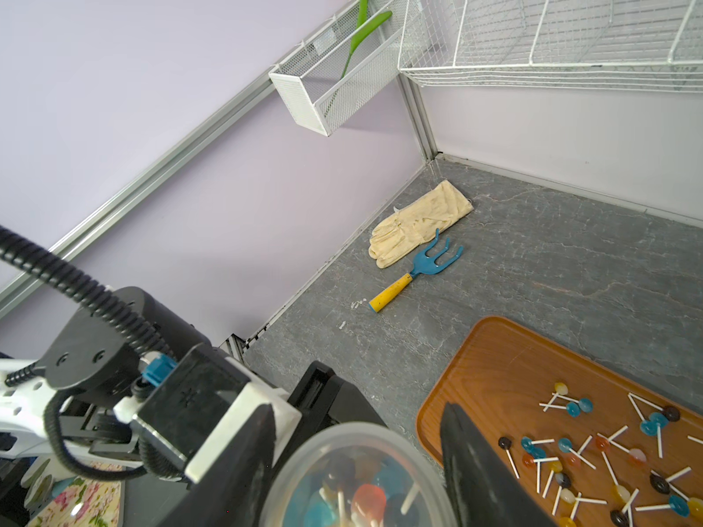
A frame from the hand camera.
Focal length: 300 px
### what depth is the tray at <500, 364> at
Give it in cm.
44.3cm

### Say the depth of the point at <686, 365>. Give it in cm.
35.2cm

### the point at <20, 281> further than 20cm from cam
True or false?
true

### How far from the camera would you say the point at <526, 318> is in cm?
46.5cm

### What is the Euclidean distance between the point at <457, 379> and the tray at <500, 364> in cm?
6.6cm

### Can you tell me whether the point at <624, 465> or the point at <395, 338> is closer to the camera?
the point at <624, 465>

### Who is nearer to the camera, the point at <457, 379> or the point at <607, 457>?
the point at <607, 457>

